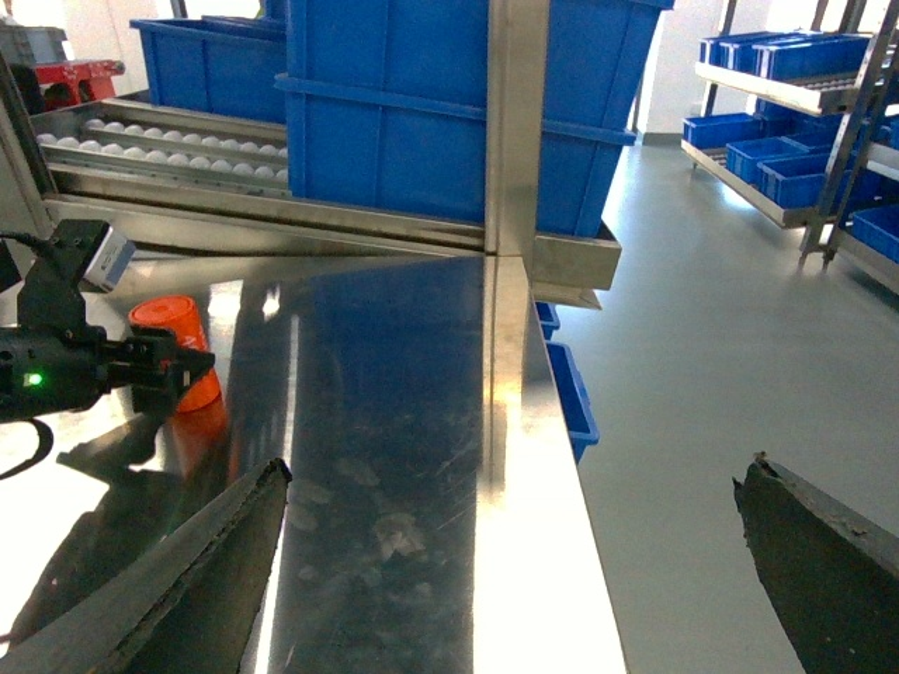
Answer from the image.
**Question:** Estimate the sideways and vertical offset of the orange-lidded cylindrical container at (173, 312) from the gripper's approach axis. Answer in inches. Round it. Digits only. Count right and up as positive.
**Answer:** [-9, -5]

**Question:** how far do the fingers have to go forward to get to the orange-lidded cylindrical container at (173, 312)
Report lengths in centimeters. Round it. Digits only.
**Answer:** 30

